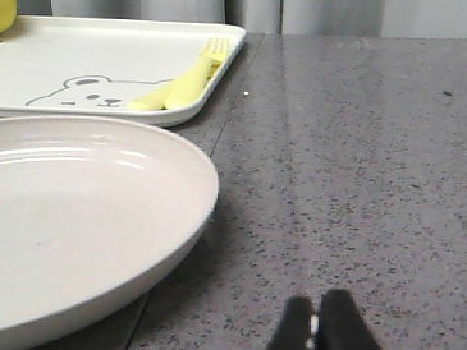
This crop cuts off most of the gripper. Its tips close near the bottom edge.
Relative to the gripper, is the plate @ (x=46, y=219) on the left? Return a boolean.
=> True
Measured only along the gripper's pointing direction, how far away from the fingertips is the plate @ (x=46, y=219)? I need it in centimeters. Roughly is fine.
=> 18 centimeters or so.
